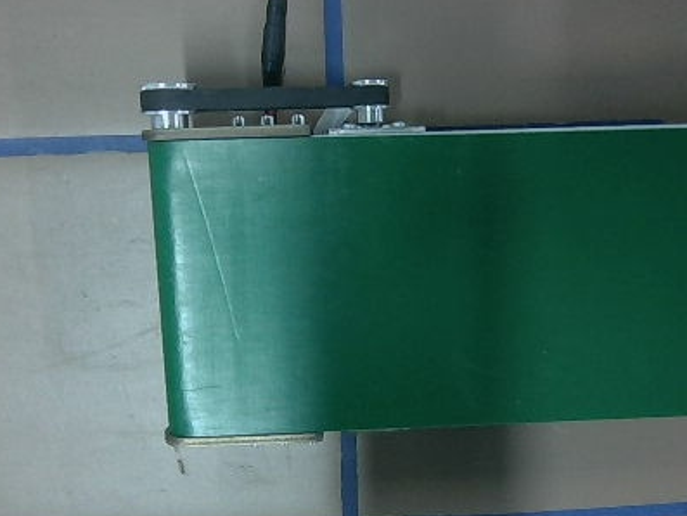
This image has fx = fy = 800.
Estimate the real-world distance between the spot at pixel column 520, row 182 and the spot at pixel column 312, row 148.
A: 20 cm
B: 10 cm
B: 10 cm

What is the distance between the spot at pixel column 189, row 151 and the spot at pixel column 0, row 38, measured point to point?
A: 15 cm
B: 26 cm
A: 15 cm

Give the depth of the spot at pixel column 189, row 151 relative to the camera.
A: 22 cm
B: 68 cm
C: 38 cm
C: 38 cm

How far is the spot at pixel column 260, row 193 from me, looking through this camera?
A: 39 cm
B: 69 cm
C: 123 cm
A: 39 cm

